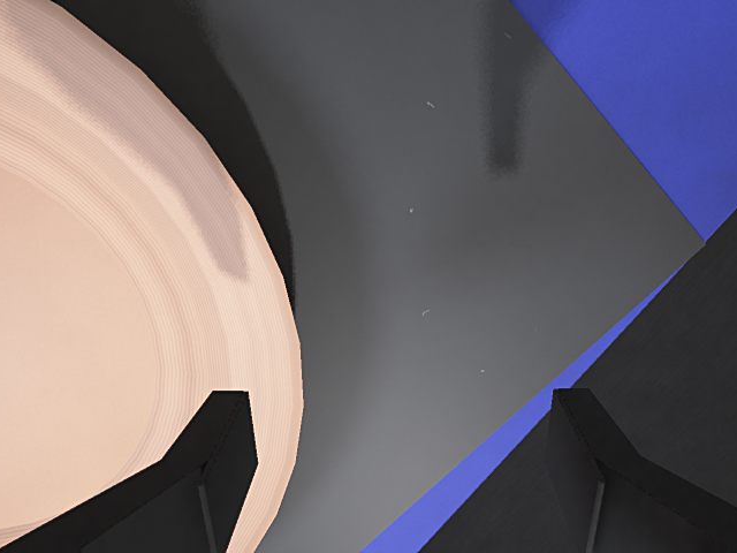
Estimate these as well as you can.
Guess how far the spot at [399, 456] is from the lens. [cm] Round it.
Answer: 19 centimeters
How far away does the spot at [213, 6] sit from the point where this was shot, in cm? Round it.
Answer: 14 centimeters
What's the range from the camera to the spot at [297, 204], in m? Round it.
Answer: 0.16 meters
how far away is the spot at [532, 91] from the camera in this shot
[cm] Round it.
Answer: 15 centimeters
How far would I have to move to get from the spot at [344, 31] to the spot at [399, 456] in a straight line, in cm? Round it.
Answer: 14 centimeters
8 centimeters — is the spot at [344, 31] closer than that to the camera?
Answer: No
